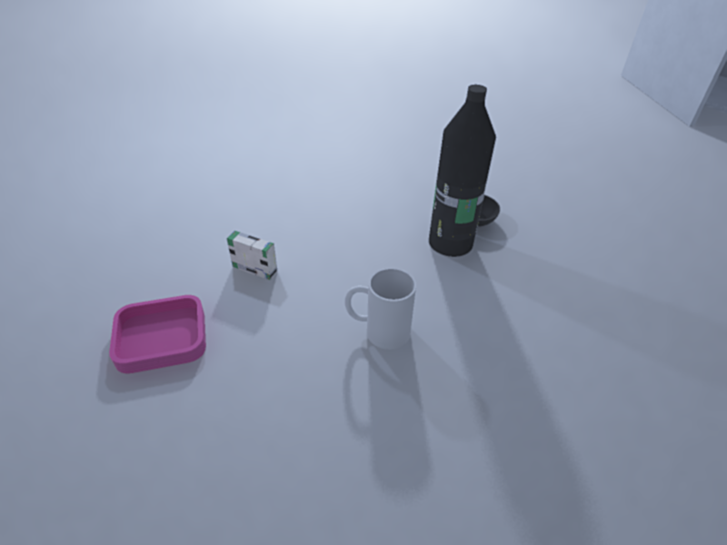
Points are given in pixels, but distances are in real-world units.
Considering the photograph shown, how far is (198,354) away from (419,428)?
0.351 meters

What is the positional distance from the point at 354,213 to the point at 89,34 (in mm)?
1374

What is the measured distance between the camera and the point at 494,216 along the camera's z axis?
40.39 inches

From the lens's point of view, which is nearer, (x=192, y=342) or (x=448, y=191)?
(x=192, y=342)

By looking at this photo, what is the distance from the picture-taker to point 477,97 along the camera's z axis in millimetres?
801

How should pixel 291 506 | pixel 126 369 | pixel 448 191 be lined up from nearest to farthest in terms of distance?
pixel 291 506
pixel 126 369
pixel 448 191

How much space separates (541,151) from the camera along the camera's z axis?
4.204 ft

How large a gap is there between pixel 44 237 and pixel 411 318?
73.4cm

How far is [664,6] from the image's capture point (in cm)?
142.2

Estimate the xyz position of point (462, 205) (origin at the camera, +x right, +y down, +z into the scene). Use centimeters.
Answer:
(17.2, -11.7, 90.5)

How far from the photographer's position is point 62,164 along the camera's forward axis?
3.923 feet

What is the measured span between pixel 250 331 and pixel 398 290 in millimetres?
250

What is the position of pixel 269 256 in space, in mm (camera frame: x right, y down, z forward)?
(-163, -28, 899)

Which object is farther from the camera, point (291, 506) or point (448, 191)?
point (448, 191)

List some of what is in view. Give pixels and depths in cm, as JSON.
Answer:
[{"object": "mug", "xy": [387, 312], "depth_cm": 76.4}, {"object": "tray", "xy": [157, 333], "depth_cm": 83.2}, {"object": "box", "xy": [253, 254], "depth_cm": 90.4}, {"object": "bottle", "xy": [462, 176], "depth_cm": 86.6}]

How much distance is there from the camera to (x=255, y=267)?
3.033ft

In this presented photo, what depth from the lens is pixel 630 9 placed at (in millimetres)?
2130

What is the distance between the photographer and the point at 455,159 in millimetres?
850
